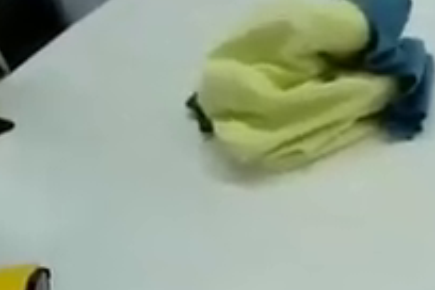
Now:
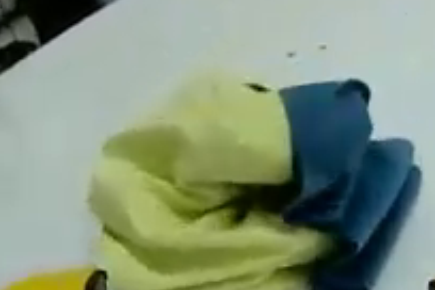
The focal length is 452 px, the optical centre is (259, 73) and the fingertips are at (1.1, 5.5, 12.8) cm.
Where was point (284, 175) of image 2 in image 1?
[364, 38]
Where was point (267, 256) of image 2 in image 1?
[355, 99]
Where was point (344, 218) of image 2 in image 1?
[403, 64]
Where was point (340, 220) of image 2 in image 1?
[402, 61]
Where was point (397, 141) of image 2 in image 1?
[415, 39]
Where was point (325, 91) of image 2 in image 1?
out of view
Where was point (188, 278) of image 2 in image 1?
[300, 127]
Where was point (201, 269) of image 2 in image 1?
[309, 119]
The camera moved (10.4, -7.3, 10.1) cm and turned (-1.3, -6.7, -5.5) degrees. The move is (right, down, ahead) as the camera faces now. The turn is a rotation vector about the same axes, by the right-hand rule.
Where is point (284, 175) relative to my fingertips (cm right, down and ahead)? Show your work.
Match in image 1: (364, 38)
Lens distortion: small
With the camera's turn undone = (364, 38) rotated by (1.3, 6.7, 5.5) degrees = (425, 39)
Parallax in x = 425 - 284 = 141 px
Pixels from centre = 425 - 259 = 166 px
Depth = (focal length · move right - pixels from centre · move ahead) / parallax = (452 · 10.4 - 166 · 10.1) / 141 = (4700.8 - 1676.6) / 141 = 3024.2 / 141 = 21.4 cm
Right of the camera ≈ 1.2 cm
Down from the camera ≈ 5.0 cm
Offset = (right, down, depth) - fingertips = (1.2, 5.0, 21.4) - (1.1, 5.5, 12.8) = (0.1, -0.5, 8.6) cm
Between the fingers? no
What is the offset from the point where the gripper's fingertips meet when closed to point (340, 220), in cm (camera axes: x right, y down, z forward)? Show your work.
Match in image 1: (402, 61)
Lens distortion: small
With the camera's turn undone = (402, 61) rotated by (1.3, 6.7, 5.5) degrees = (464, 67)
Parallax in y = 67 - 220 = -153 px
Pixels from centre = 67 - 73 = -6 px
Depth = (focal length · move down - pixels from centre · move ahead) / parallax = (452 · (-7.3) - (-6) · 10.1) / (-153) = (-3299.6 - (-60.6)) / (-153) = -3239 / (-153) = 21.2 cm
Right of the camera ≈ 4.0 cm
Down from the camera ≈ 7.3 cm
Offset = (right, down, depth) - fingertips = (4.0, 7.3, 21.2) - (1.1, 5.5, 12.8) = (2.9, 1.8, 8.4) cm
Between the fingers? no
